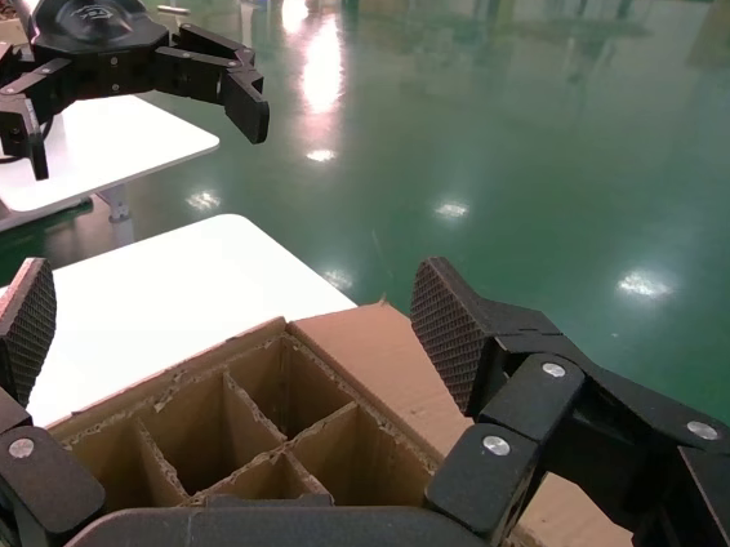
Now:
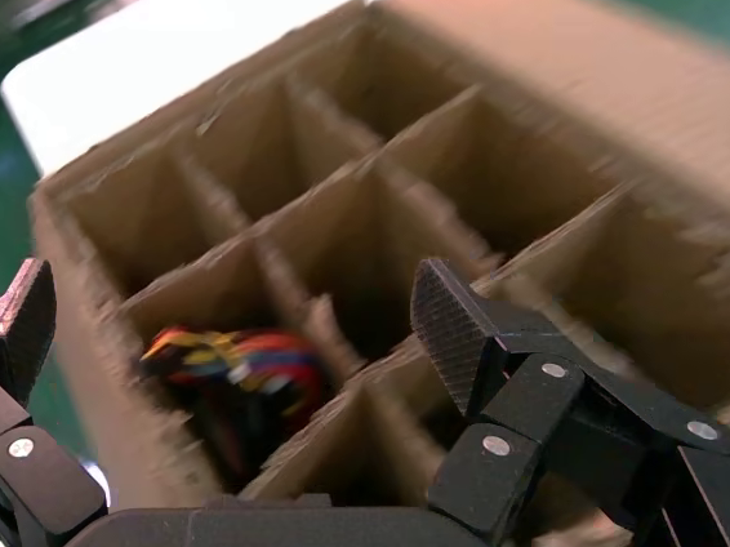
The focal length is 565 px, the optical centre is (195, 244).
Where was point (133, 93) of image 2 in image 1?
[89, 336]
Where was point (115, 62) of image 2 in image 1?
[76, 305]
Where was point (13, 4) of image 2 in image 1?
out of view
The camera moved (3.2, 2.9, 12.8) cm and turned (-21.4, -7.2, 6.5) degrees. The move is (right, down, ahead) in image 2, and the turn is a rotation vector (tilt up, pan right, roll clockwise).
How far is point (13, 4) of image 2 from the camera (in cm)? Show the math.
Match in image 1: out of view, so can't triangulate
Depth by eye ~ 243.5 cm
